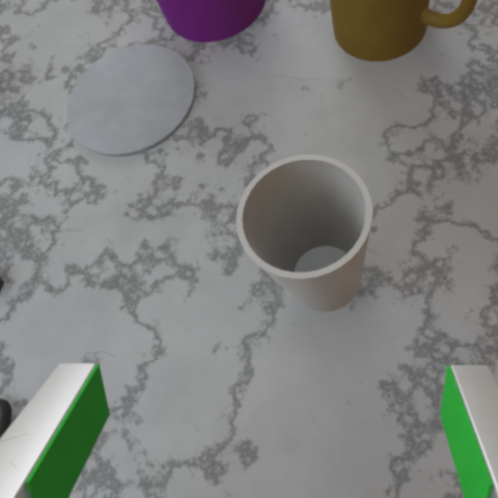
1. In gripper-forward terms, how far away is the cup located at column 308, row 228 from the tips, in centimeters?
19.3 centimetres
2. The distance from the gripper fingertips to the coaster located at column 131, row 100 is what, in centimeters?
34.5 centimetres
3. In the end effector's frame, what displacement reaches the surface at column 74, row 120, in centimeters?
17.8 centimetres to the left, 0.0 centimetres up, 31.1 centimetres forward
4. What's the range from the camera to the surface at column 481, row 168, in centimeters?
35.2 centimetres
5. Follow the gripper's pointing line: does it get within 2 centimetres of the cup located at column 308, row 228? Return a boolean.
False
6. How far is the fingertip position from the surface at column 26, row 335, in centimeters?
28.8 centimetres
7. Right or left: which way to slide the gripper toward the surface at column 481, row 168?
Right
